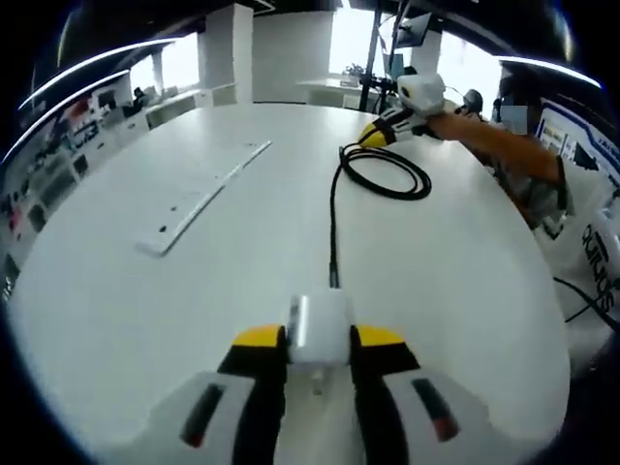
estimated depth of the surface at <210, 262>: 172 mm.
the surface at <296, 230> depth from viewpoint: 207 mm.
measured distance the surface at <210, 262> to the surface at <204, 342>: 77 mm.
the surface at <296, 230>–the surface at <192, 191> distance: 170 mm.
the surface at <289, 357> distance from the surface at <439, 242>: 203 mm.
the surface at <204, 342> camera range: 120 mm.
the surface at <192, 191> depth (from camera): 249 mm.
